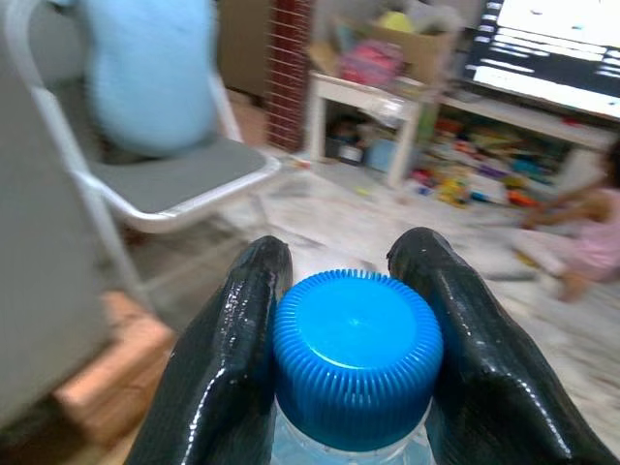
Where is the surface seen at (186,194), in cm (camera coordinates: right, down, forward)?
(-26.8, -7.5, 85.2)

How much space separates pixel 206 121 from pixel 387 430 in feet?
3.395

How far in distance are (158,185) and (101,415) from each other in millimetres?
470

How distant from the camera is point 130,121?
883 mm

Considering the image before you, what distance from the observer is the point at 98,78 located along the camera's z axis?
0.856 meters

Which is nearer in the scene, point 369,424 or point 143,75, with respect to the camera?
point 369,424

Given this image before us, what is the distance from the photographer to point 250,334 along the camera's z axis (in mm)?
62

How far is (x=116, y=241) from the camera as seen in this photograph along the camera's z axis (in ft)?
2.905

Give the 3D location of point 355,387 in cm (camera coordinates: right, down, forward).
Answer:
(0.7, 2.4, 6.0)

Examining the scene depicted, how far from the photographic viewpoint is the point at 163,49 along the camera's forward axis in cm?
90.1

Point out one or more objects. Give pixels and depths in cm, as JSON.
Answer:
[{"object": "bottle cap", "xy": [357, 352], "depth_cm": 6.3}]

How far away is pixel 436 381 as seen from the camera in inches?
2.56

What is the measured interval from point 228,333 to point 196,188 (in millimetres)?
852

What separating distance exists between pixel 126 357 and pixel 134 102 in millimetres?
551

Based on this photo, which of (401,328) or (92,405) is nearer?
(401,328)

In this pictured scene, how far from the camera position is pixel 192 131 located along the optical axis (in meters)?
0.982

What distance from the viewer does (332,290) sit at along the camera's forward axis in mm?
74
